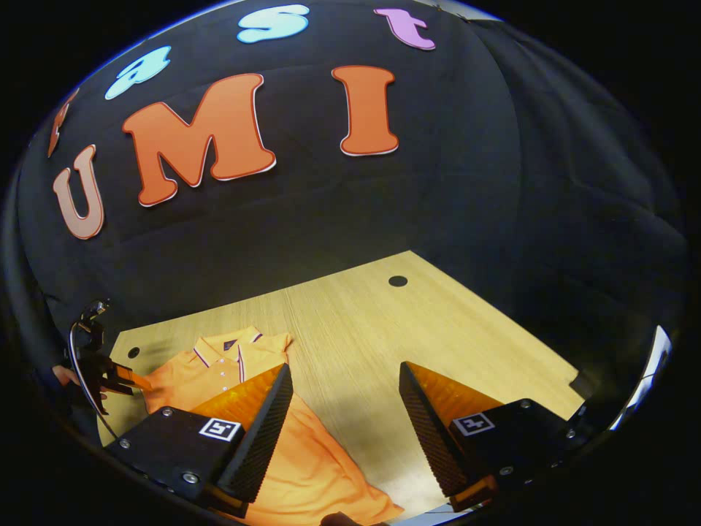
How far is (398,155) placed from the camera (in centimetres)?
55.1

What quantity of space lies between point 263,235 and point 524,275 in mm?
869

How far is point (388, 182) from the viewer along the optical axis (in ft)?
1.938

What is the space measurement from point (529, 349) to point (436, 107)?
717 mm

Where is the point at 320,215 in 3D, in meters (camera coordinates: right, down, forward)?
(-0.075, -0.140, 0.587)

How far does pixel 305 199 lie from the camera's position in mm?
547

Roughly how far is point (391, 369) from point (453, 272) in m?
0.562

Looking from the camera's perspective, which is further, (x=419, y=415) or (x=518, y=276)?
(x=518, y=276)

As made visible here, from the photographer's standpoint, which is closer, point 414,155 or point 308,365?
point 308,365

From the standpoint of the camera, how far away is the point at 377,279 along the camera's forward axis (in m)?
0.674

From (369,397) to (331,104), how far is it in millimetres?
677

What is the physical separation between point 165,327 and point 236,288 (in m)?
0.291

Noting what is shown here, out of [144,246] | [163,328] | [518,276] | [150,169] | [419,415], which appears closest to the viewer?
[419,415]

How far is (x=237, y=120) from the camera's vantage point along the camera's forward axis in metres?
0.378

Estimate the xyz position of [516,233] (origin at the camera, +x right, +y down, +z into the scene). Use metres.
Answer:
(0.541, -0.112, 0.618)

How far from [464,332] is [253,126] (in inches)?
26.73

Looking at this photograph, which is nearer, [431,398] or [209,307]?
[431,398]

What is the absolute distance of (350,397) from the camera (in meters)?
0.338

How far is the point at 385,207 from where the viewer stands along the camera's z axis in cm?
63.8

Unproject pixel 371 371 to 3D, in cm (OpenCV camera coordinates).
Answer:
(4.1, 22.4, 38.6)

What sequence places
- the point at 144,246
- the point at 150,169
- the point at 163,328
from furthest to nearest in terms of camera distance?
the point at 163,328 → the point at 144,246 → the point at 150,169

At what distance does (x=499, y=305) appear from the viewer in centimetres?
79.5

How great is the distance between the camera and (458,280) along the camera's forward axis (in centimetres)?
82.4
